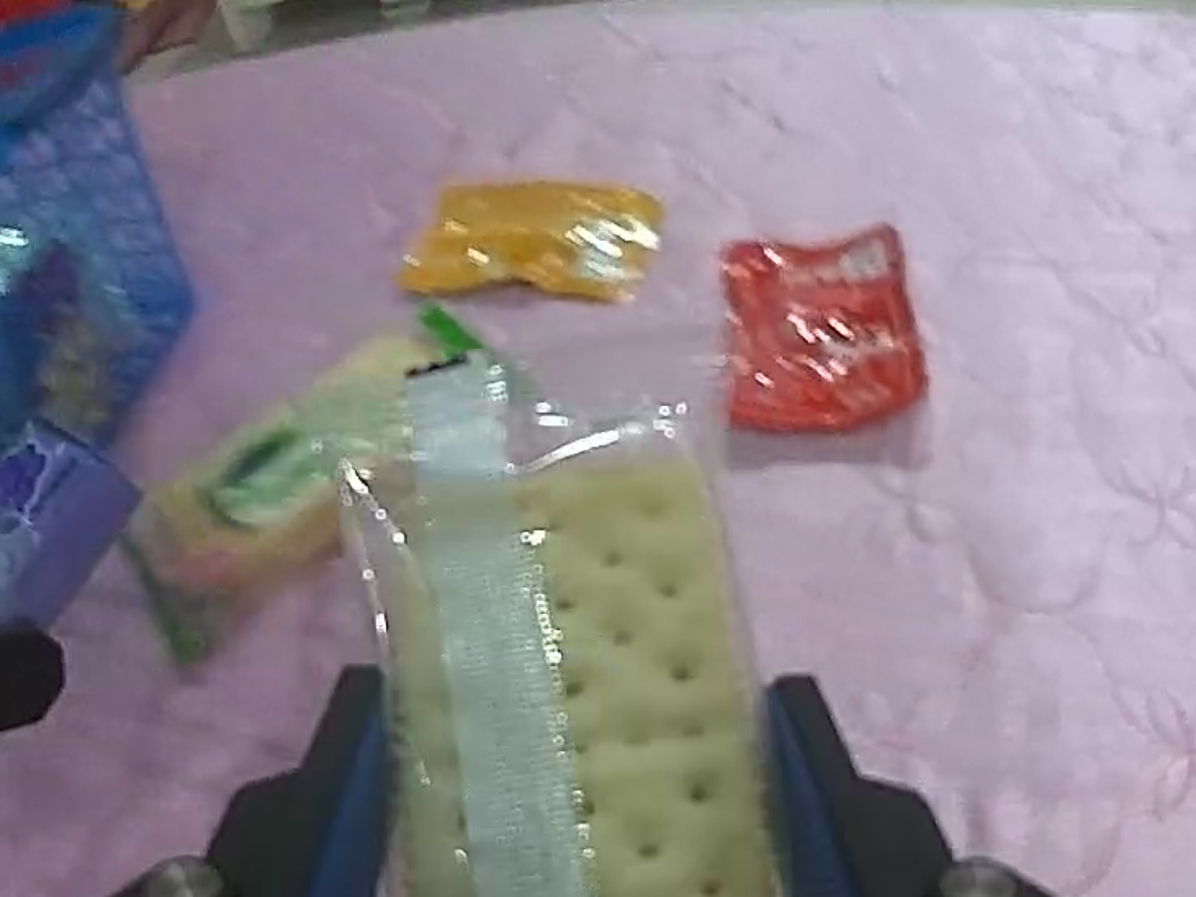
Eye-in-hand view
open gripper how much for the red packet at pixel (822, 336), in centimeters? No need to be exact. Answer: 6 cm
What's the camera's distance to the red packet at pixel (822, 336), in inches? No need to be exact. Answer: 12 in
